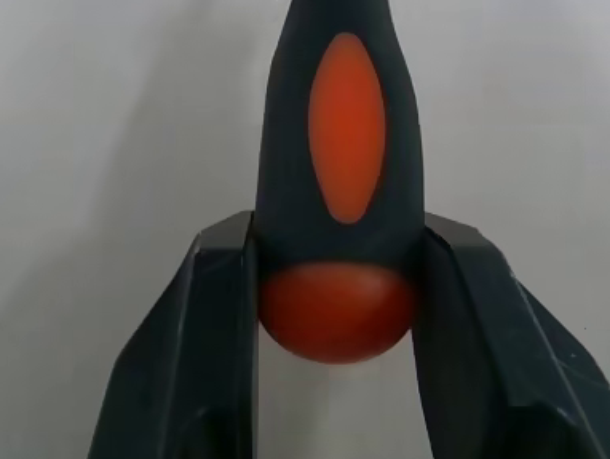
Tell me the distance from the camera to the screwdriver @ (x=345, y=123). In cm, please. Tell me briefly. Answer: 8.8 cm or so.
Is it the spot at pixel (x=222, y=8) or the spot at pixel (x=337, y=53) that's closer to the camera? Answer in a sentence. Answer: The nearer one is the spot at pixel (x=337, y=53).
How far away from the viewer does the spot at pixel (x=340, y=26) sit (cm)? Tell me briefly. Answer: Looks like 9.6 cm.
